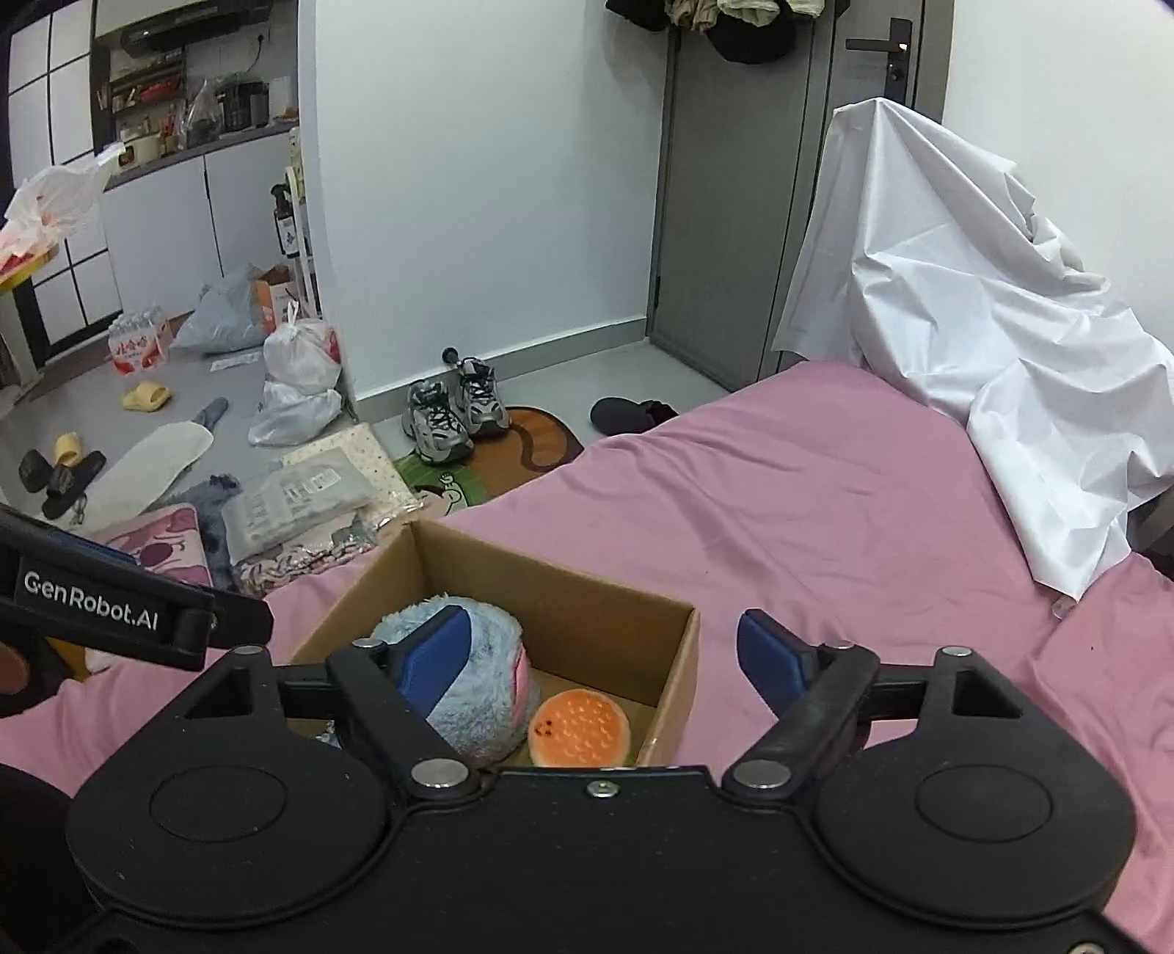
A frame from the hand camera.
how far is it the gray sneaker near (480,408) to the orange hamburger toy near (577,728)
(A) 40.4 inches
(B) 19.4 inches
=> (A) 40.4 inches
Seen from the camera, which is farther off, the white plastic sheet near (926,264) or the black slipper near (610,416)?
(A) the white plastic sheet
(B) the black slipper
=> (B) the black slipper
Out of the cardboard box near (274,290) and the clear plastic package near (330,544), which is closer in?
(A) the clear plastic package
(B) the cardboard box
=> (A) the clear plastic package
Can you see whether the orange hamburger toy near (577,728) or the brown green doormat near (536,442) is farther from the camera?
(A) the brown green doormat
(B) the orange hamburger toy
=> (A) the brown green doormat
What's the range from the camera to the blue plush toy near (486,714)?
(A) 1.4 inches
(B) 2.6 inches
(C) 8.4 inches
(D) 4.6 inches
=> (C) 8.4 inches
